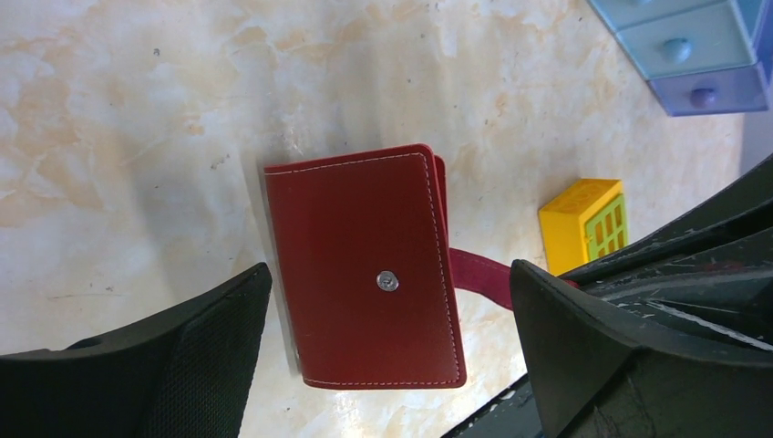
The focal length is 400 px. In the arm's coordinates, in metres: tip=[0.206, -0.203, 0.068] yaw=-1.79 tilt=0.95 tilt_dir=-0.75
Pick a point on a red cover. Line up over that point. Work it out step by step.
Red cover: pixel (358, 204)
Spot straight below the gripper: (380, 266)
Offset right in the image ≈ -0.008 m
Offset up in the image ≈ 0.025 m
Image right, in the arm's axes = (cos(yaw), sin(yaw)) = (cos(-1.79), sin(-1.79)) = (-0.217, -0.976)
Image up, in the arm's axes = (-sin(yaw), cos(yaw)) = (0.976, -0.217)
Move = offset right × image right + offset up × image up = -0.008 × (-0.217, -0.976) + 0.025 × (0.976, -0.217) = (0.026, 0.002) m
Goal = tip + move = (0.206, -0.203) + (0.026, 0.002) = (0.232, -0.201) m
Length of the move = √(0.026² + 0.002²) = 0.026 m
Lined up already (within 0.02 m)? 0.026 ≥ 0.02, so no
